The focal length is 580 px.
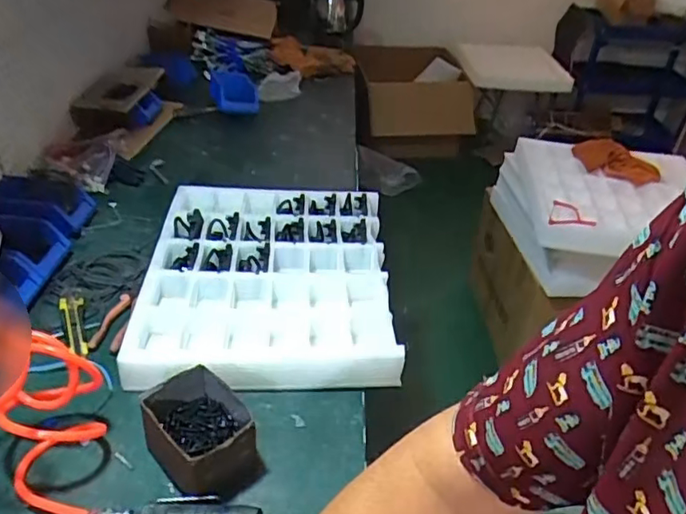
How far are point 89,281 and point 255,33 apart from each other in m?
0.936

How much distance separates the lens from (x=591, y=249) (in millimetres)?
1567

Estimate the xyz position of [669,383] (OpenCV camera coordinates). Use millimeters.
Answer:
(130, 50, 232)

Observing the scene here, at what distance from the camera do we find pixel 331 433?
0.851 metres

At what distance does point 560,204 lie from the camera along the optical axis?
1543mm

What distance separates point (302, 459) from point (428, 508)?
0.482m

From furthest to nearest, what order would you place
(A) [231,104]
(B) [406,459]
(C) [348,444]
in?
(A) [231,104]
(C) [348,444]
(B) [406,459]

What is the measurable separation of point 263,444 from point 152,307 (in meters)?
0.291

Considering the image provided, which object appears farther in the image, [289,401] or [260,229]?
[260,229]

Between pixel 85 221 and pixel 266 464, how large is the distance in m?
0.641

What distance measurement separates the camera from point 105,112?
1332mm

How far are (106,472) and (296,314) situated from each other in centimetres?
37.1

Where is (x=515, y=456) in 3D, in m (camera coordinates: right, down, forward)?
(0.097, 0.112, 0.325)

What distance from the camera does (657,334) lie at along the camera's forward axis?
0.240 m

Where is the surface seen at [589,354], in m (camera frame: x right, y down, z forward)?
(0.120, 0.048, 0.283)

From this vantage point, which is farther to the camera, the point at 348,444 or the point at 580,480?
the point at 348,444

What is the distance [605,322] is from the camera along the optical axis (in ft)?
0.917

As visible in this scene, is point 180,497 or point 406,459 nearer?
point 406,459

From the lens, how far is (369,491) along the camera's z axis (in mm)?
381

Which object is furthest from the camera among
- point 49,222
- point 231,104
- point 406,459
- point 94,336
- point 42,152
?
point 231,104

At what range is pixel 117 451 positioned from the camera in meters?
0.789

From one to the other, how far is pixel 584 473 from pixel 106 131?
4.330ft

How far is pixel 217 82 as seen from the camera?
156.6 cm
